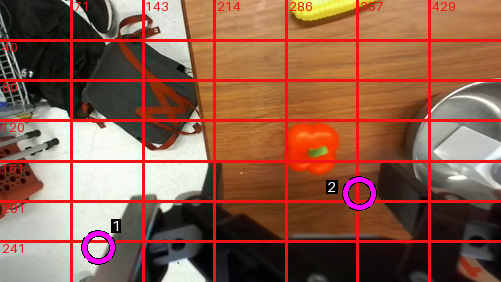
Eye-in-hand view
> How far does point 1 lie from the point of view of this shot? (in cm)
127.0
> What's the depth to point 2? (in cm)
32.3
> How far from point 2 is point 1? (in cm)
130.4
